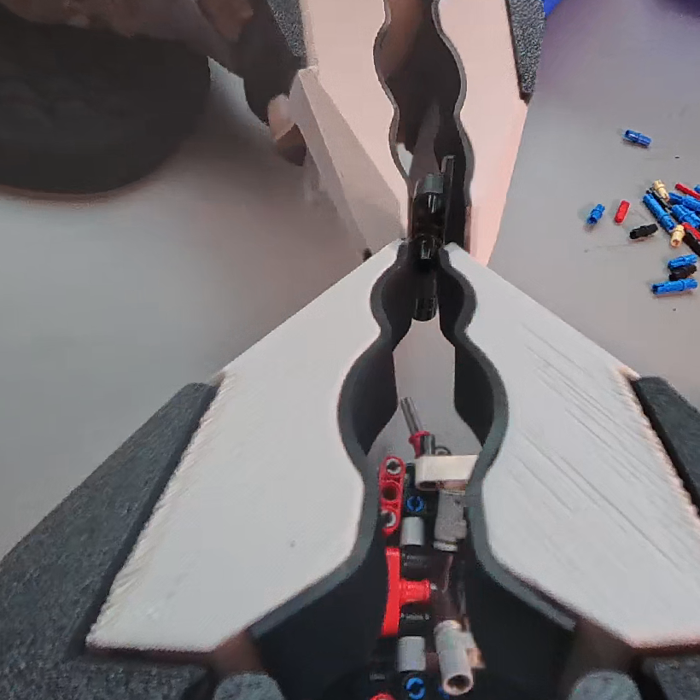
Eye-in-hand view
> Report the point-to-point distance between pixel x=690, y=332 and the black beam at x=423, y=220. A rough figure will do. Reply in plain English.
approx 188mm
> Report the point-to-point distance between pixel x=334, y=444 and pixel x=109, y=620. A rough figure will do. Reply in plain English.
approx 30mm
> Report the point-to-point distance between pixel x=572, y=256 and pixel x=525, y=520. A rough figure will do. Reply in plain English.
approx 263mm
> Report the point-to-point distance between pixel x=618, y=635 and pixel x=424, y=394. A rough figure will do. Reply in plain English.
approx 195mm
